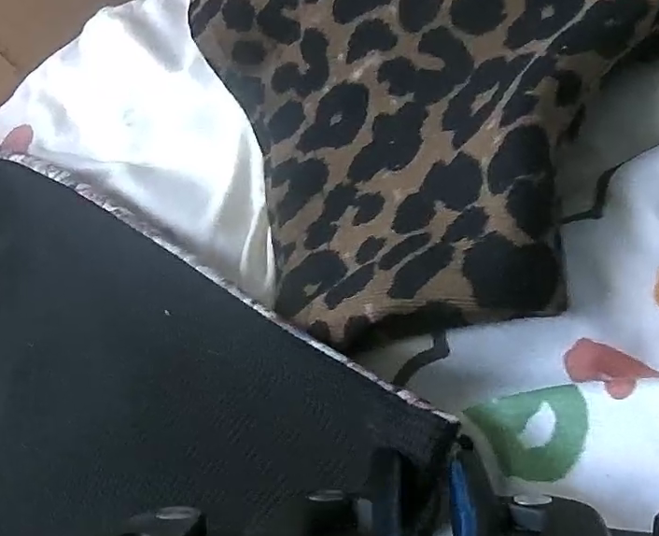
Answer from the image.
### Would the spot at pixel (183, 155) be more than 0.1 m from the camera in this shot?
yep

### In this photo, does the leopard-print cloth at pixel (437, 40) lie less than 0.3 m from the point the shot was taken from?
yep

### Depth check: which is nearer the camera, the spot at pixel (20, 83) or the spot at pixel (125, 354)?
the spot at pixel (125, 354)

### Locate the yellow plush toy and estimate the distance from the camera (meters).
not in this picture

